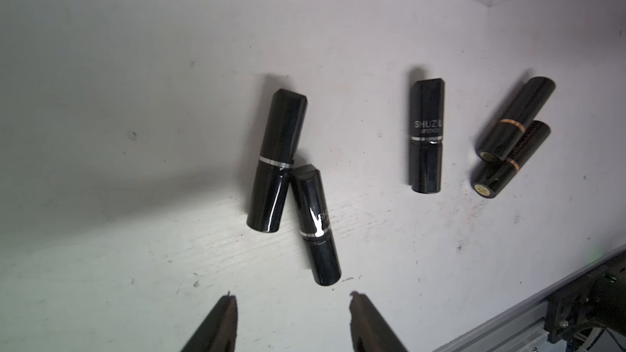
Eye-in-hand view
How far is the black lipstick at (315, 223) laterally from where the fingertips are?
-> Right 12 mm.
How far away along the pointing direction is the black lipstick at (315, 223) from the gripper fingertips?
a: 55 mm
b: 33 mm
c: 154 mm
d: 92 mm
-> a
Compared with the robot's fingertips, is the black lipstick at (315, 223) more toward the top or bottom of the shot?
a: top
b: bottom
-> a
